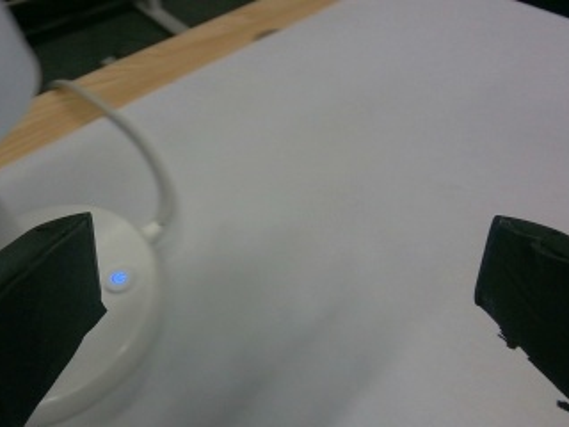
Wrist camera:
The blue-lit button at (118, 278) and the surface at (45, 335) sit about 14 cm from each other.
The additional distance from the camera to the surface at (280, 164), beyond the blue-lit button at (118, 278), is 10 cm.
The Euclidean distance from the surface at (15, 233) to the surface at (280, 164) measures 19 cm.
